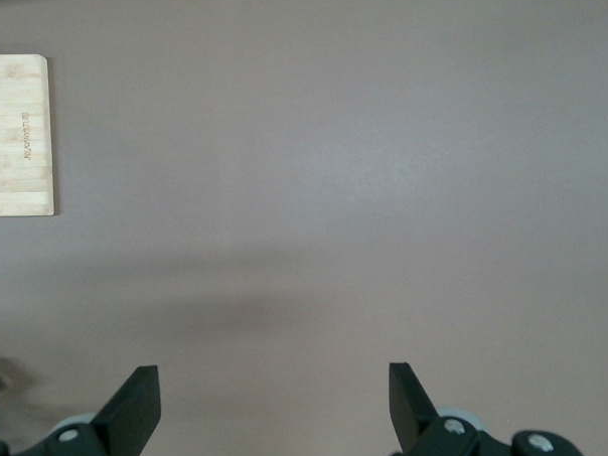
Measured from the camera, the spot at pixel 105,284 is 601mm away.
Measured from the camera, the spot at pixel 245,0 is 575mm away.
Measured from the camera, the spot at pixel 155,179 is 591mm away.
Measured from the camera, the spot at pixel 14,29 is 578mm away.
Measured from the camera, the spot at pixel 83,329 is 605mm away.
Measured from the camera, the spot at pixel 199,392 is 611mm away.
